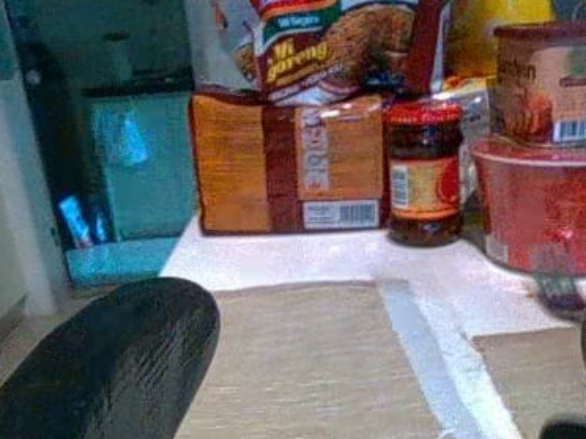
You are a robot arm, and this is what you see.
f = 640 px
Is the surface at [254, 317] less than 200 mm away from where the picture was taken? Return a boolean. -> false
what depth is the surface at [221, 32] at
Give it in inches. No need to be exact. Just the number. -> 21
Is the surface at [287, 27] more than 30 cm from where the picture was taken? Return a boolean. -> true
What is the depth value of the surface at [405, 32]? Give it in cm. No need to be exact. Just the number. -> 48
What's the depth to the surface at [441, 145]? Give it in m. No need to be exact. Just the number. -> 0.46
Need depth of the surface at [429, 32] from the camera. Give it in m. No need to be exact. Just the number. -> 0.48
